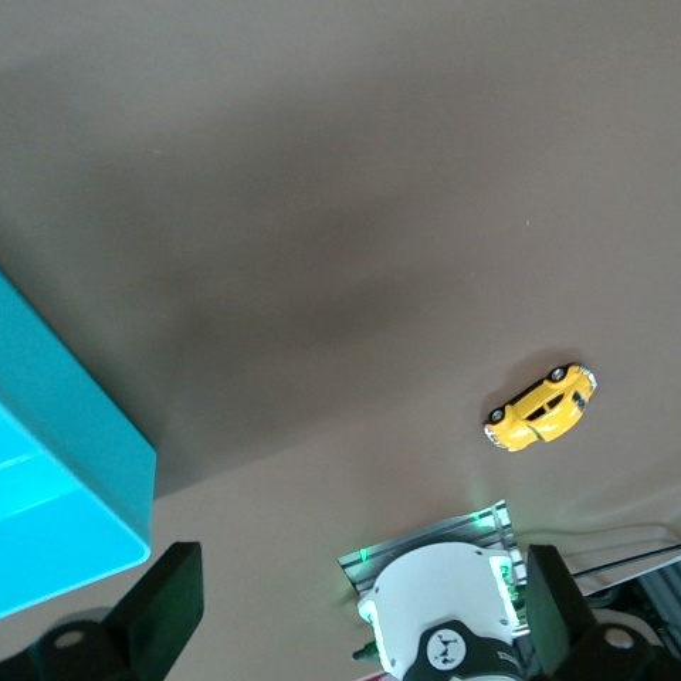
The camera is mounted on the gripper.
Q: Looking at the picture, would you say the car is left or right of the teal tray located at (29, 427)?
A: Right
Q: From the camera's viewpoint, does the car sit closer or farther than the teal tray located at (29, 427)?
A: Farther
